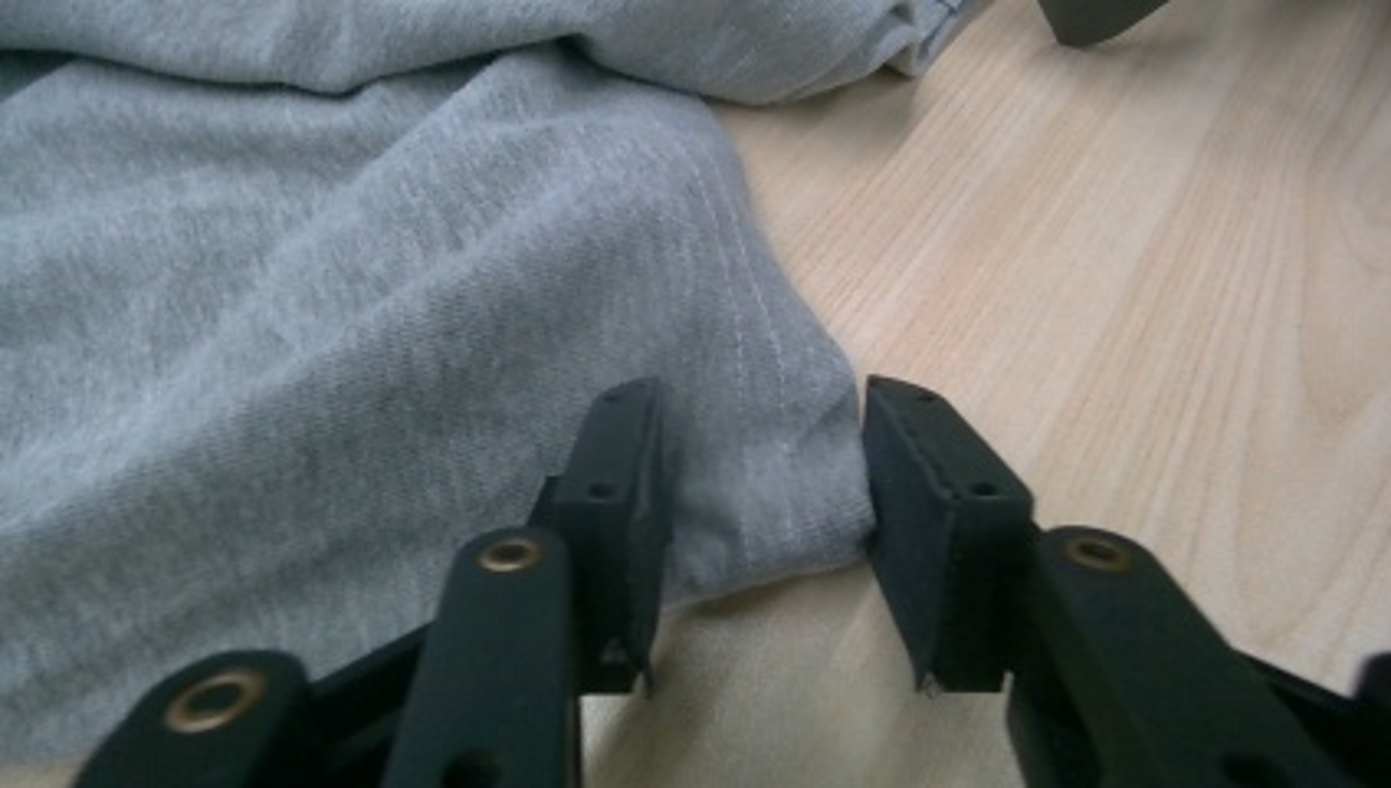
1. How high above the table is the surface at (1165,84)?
roughly 0.0 inches
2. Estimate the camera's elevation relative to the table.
roughly 4.3 inches
